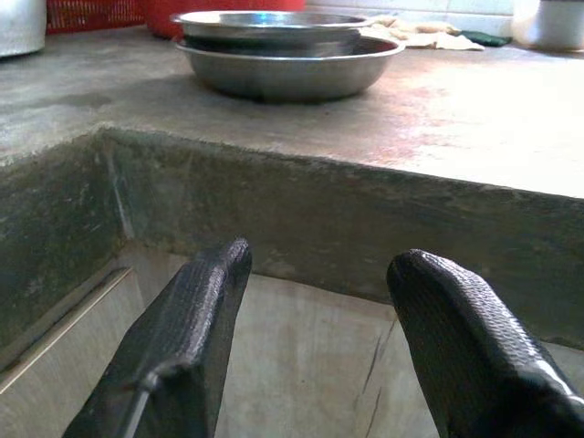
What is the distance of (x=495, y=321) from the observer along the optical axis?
0.215 feet

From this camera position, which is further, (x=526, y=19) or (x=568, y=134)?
(x=526, y=19)

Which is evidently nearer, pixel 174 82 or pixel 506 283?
pixel 506 283

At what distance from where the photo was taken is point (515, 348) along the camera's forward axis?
0.199 ft

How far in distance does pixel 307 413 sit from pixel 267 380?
2.05 inches

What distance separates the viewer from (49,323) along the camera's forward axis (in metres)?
0.188

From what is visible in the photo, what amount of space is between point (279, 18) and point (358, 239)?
9.23 inches

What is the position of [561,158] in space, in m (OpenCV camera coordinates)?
(0.128, -0.029, 0.175)

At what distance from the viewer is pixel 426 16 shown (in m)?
0.626

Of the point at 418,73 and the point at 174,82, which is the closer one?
the point at 174,82

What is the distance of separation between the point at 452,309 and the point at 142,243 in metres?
0.201

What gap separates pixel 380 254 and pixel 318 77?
0.371 feet

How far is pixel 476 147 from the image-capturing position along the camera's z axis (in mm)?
184

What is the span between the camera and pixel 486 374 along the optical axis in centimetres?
6.0

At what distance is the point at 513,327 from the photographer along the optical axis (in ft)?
0.212

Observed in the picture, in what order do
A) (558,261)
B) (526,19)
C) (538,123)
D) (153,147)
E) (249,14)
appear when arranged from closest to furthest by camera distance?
(558,261), (153,147), (538,123), (249,14), (526,19)

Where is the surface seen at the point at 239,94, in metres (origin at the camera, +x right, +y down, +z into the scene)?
(-0.035, -0.083, 0.245)

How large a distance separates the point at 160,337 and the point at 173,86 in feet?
0.841

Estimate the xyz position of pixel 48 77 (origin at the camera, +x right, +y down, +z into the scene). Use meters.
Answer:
(-0.192, -0.113, 0.292)

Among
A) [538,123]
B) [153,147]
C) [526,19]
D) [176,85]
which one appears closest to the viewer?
[153,147]

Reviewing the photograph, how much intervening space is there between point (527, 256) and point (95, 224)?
0.702 ft

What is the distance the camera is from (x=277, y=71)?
0.215 meters

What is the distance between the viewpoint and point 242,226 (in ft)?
0.656
